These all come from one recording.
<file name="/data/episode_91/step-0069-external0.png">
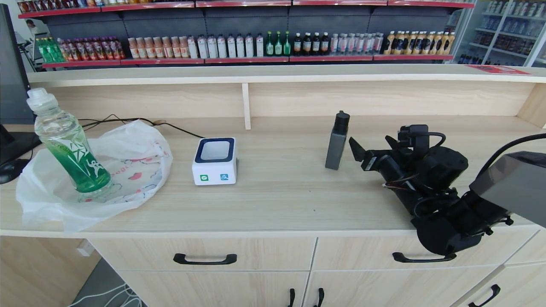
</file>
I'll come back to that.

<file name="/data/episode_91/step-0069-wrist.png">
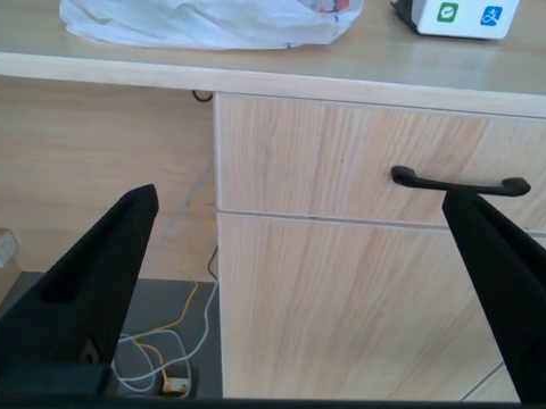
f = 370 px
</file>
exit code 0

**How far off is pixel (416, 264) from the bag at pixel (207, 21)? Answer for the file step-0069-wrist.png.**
approx. 0.329 m

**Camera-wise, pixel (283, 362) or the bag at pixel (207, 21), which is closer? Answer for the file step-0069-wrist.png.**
the bag at pixel (207, 21)

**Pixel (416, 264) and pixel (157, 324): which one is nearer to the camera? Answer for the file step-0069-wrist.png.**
pixel (416, 264)

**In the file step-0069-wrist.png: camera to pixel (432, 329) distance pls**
approx. 0.519 m

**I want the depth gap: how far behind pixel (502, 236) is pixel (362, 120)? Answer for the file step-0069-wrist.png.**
approx. 0.197 m

